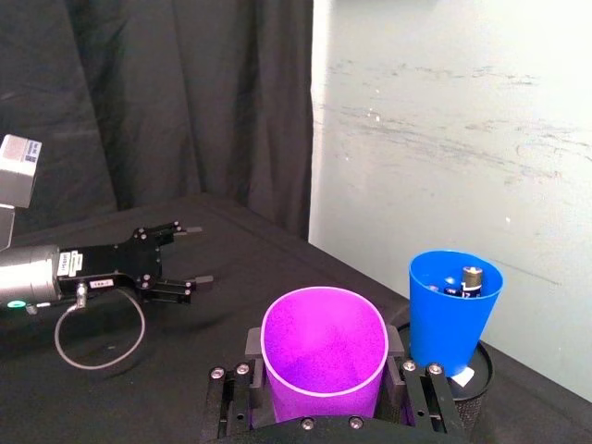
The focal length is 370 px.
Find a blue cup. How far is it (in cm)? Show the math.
Position in the image: (447, 323)
Opposite edges: (410, 294), (483, 326)
Size in the image = sqrt((483 - 410)^2 + (326 - 294)^2) = 80 px
Real size ≈ 5.2 cm
Distance = focal length * real size / size in the image = 370 * 5.2 / 80 = 24.1 cm
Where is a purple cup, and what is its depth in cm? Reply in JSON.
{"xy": [324, 333], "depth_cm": 17.0}
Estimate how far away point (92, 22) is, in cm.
66.1
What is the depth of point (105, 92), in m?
0.71
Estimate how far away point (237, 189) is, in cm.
96.6
